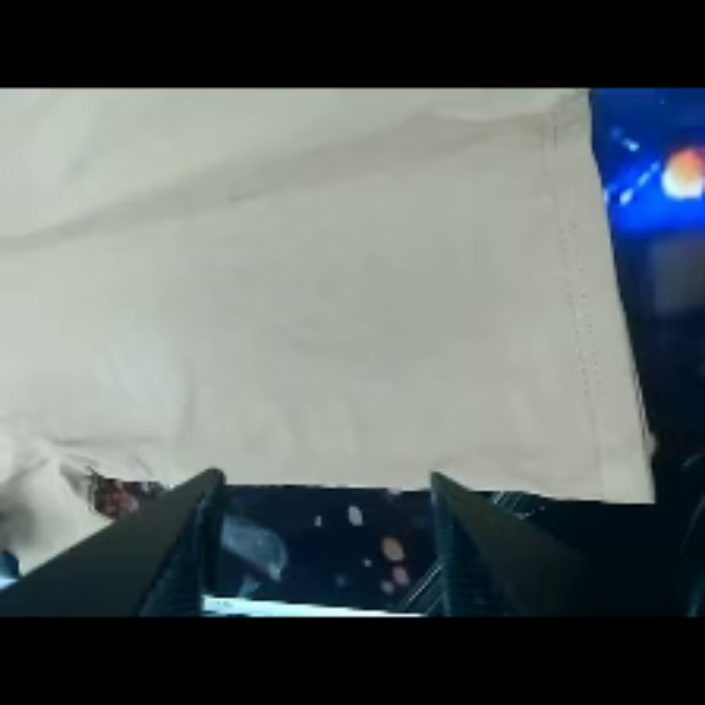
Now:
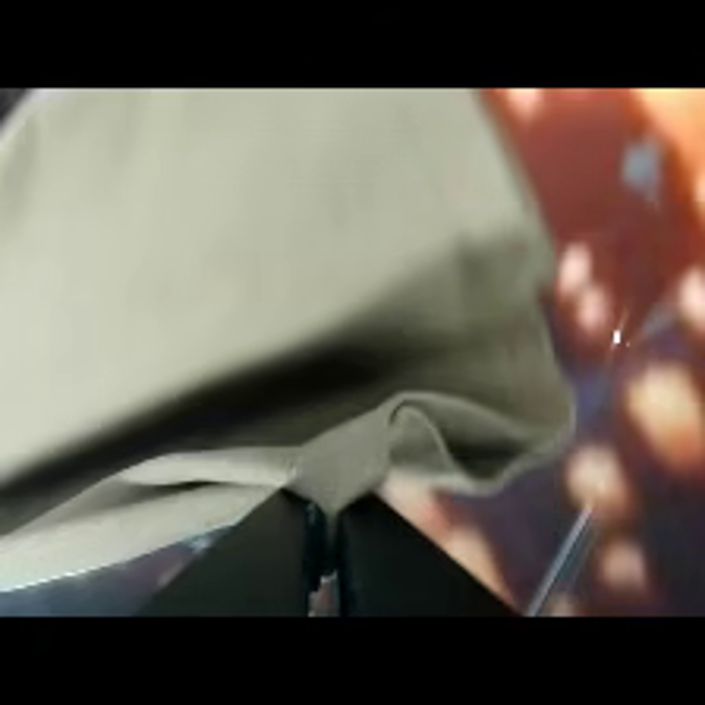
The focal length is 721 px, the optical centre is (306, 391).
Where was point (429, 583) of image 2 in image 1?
on the gripper
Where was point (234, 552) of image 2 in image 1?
on the gripper
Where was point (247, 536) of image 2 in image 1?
on the gripper
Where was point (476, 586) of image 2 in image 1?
on the gripper
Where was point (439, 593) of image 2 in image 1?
on the gripper
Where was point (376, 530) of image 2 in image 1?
on the gripper
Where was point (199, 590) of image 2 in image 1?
on the gripper
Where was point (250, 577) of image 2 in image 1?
on the gripper
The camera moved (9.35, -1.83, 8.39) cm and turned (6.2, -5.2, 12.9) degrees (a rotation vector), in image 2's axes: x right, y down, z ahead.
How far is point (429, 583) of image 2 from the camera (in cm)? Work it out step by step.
Same point in image 1: it moves with the camera, so can't triangulate
Estimated depth ~ 10.8 cm
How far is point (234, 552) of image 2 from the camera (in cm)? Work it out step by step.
Same point in image 1: it moves with the camera, so can't triangulate
Estimated depth ~ 11.9 cm
